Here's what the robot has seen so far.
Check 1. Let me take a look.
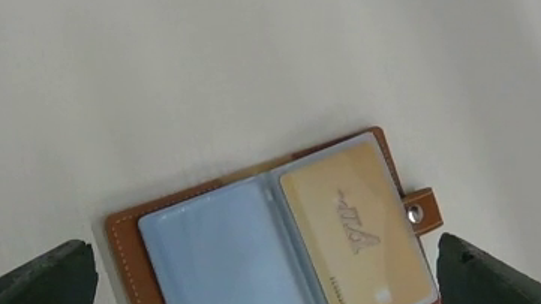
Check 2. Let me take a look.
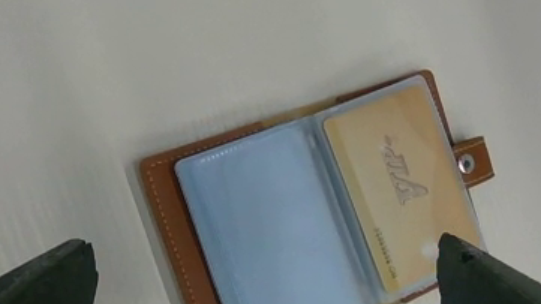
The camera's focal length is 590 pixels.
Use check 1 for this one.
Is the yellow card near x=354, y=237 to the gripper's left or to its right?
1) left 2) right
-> 2
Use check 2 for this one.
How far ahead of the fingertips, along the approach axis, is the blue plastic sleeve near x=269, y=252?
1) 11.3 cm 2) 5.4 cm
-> 2
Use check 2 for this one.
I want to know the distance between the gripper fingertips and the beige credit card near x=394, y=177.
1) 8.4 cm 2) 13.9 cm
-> 2
